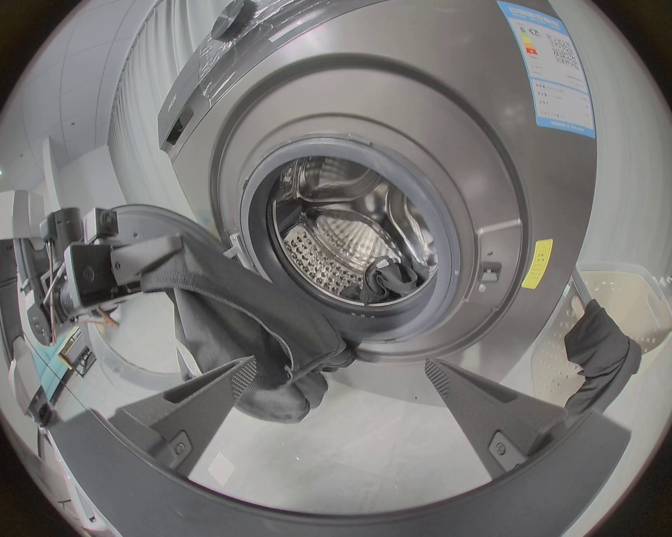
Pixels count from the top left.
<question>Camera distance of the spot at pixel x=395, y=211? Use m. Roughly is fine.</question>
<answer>0.45 m.</answer>
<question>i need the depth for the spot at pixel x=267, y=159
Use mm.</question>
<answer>182 mm.</answer>
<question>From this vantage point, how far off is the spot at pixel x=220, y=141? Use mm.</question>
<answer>190 mm.</answer>
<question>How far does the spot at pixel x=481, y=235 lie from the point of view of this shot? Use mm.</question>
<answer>143 mm.</answer>
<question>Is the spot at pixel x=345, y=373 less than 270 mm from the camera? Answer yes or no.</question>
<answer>No.</answer>
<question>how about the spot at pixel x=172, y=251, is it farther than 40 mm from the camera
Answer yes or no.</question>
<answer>Yes.</answer>
